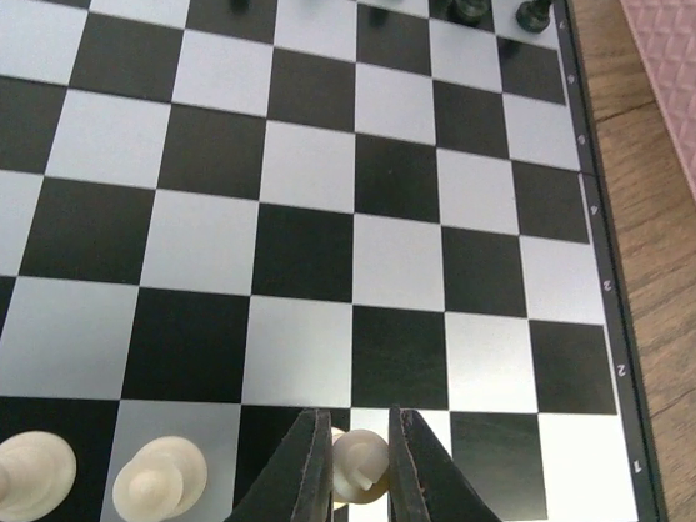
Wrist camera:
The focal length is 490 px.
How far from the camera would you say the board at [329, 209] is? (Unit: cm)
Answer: 16.4 centimeters
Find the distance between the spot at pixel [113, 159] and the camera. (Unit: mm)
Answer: 152 millimeters
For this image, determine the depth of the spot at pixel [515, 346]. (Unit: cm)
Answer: 16.4 centimeters
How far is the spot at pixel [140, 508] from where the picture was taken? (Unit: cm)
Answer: 9.0 centimeters
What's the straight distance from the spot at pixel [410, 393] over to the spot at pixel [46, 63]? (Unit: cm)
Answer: 15.7 centimeters
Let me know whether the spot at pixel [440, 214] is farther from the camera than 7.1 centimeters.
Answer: yes
